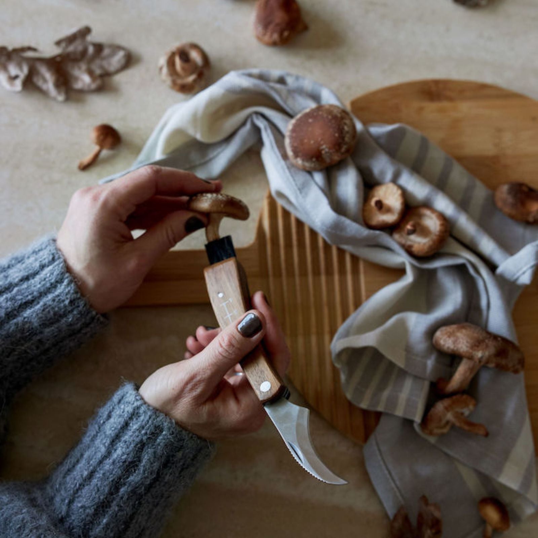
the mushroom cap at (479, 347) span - 0.074 m
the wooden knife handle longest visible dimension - 0.102 m
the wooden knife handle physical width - 0.024 m
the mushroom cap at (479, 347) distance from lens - 0.656 m
